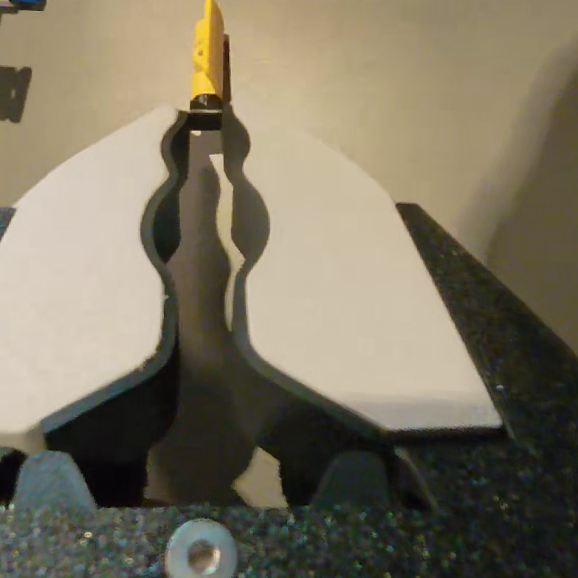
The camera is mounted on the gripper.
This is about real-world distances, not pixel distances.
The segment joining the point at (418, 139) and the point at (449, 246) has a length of 63 millimeters.
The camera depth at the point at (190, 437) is 145 millimeters.
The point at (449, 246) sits 92 millimeters from the camera.
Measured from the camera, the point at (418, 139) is 146 millimeters away.
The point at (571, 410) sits 75 millimeters from the camera.
